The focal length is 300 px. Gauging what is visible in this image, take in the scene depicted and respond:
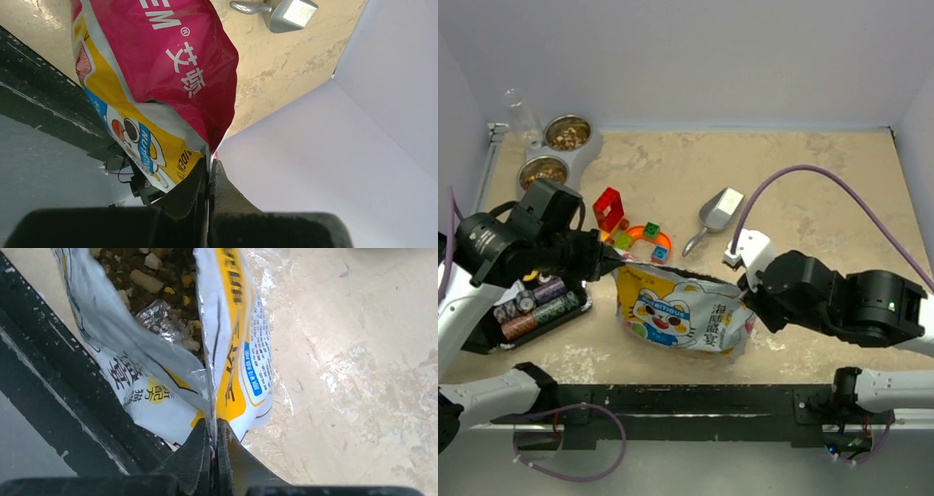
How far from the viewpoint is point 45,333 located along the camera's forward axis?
0.375 metres

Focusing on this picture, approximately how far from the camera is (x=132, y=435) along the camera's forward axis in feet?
1.275

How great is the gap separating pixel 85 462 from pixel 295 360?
1.011 ft

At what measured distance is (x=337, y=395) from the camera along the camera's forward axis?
0.421m

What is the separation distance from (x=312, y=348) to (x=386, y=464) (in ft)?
0.675

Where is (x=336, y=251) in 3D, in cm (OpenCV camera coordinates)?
(15.8, -16.2, 41.4)

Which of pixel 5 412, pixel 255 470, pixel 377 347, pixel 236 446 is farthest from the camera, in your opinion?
pixel 377 347

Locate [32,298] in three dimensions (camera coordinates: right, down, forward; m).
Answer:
(-0.231, -0.091, 0.373)

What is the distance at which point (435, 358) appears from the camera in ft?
1.427

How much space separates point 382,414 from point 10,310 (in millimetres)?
513

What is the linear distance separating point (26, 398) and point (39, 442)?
0.059 m

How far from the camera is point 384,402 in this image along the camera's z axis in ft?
1.406

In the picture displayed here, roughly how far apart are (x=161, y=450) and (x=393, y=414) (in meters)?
0.333

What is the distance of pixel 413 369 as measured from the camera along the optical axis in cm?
43.2

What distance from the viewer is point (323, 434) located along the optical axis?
1.379ft

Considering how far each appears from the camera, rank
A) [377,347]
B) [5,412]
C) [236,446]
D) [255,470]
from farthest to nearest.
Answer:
[377,347] > [5,412] > [236,446] > [255,470]

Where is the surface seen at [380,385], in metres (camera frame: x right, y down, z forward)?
(0.229, 0.019, 0.427)

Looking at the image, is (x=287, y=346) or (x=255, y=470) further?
(x=287, y=346)

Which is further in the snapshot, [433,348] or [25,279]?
[433,348]

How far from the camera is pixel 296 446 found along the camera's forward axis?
41.6 centimetres

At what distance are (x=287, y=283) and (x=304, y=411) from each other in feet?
0.575

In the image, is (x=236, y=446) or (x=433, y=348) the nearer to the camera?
(x=236, y=446)

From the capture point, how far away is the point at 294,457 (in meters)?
0.417
